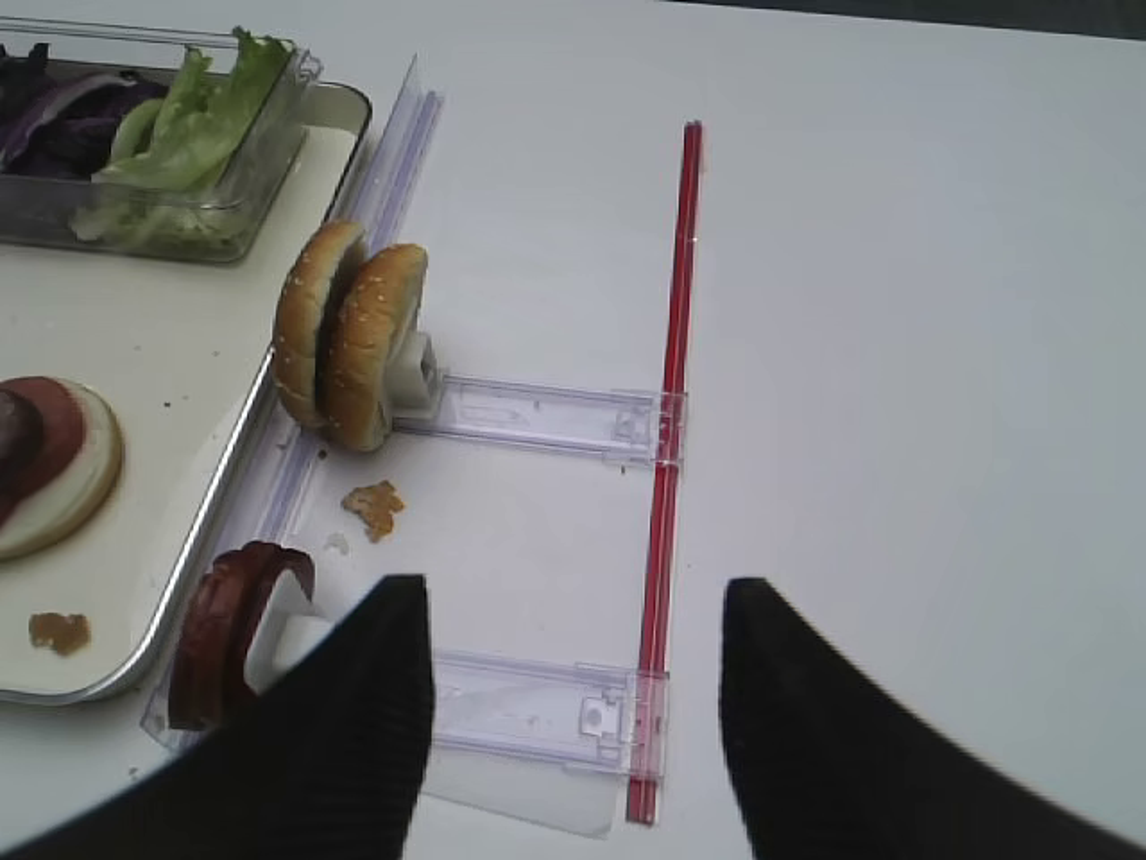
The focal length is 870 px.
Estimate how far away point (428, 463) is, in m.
0.392
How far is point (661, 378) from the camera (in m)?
0.421
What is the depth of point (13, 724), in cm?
32.3
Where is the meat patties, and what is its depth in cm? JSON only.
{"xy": [231, 627], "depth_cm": 28.5}
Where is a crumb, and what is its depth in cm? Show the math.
Location: (375, 507)
Edges: (360, 521), (397, 490)
Apparent size = sqrt((397 - 360)**2 + (521 - 490)**2) = 48 px
Actual size ~ 2.0 cm
Distance = focal length * actual size / apparent size = 870 * 2.0 / 48 = 36.2 cm
